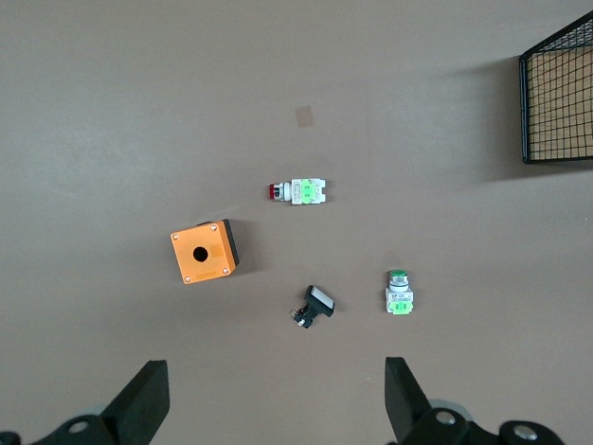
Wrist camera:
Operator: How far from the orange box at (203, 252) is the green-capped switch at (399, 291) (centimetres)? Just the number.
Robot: 29.7
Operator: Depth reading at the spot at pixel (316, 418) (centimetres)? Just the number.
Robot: 61.5
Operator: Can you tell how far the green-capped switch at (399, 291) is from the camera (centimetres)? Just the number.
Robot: 55.0
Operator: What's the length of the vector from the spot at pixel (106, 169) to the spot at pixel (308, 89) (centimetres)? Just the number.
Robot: 33.7
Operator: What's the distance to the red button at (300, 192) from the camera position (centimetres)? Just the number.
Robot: 53.9
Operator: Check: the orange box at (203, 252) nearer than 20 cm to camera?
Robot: No
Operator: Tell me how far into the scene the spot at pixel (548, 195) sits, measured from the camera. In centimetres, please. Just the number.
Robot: 54.4
